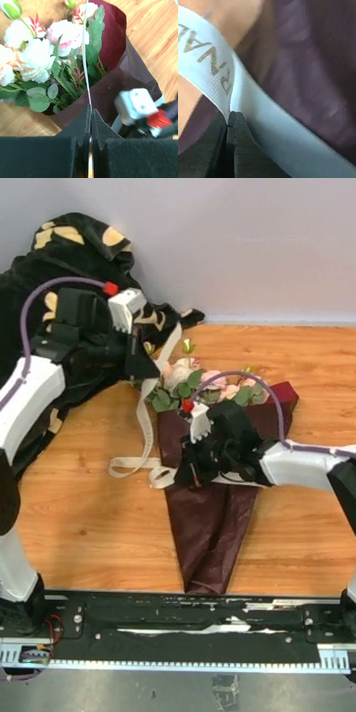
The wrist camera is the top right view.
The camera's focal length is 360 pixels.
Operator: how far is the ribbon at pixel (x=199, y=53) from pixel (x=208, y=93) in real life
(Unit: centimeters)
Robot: 1.7
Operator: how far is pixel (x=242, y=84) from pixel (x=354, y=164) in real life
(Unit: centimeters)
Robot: 6.4
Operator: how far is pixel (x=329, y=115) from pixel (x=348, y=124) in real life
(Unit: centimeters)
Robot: 0.9
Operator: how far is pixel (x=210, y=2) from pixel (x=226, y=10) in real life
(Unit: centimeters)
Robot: 1.1
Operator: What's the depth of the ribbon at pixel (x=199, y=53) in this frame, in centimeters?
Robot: 14.4
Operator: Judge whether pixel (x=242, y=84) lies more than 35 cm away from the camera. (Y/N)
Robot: N
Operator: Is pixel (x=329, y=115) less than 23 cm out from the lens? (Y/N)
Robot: Y
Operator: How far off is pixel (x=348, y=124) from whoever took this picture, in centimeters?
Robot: 16.1
